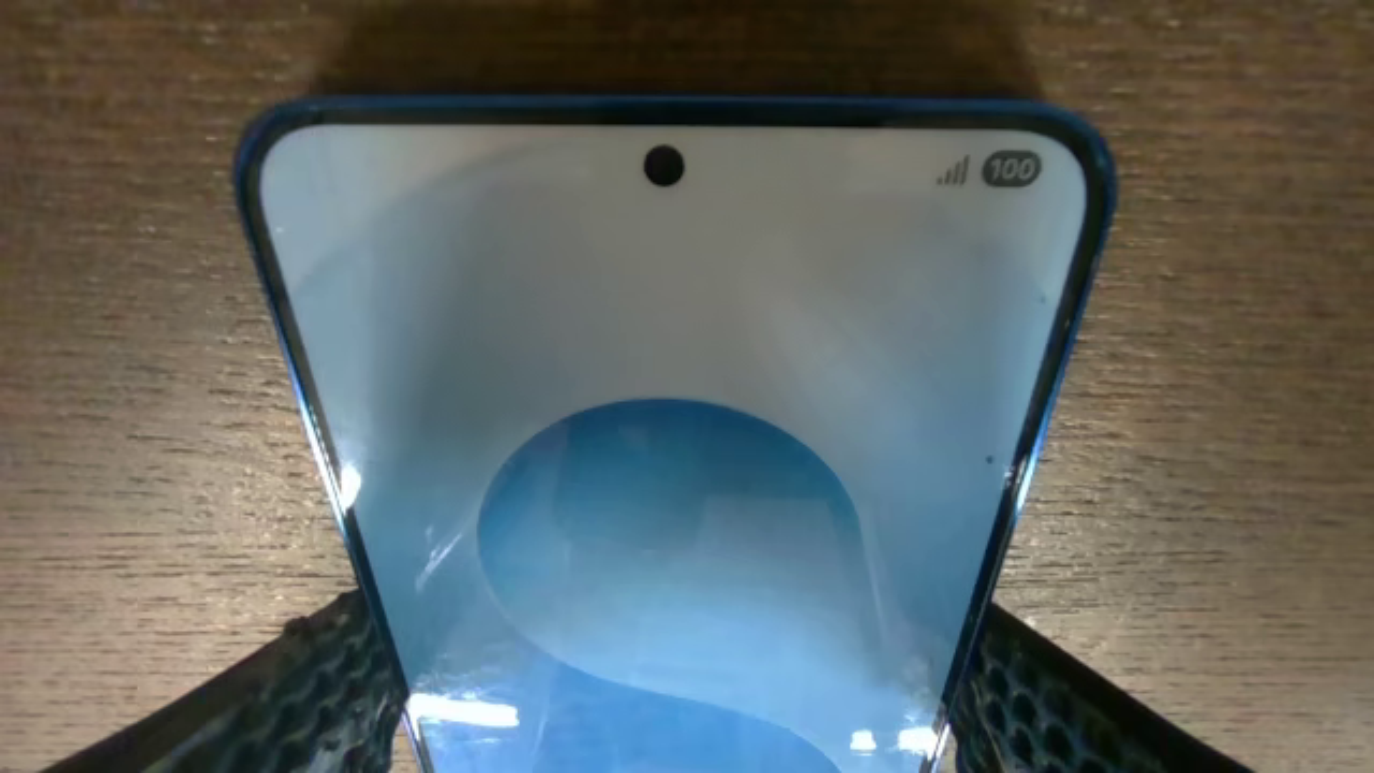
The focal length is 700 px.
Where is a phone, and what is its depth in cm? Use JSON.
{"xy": [675, 323], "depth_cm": 6.3}
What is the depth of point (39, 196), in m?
0.072
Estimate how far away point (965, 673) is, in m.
0.087
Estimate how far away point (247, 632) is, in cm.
10.4
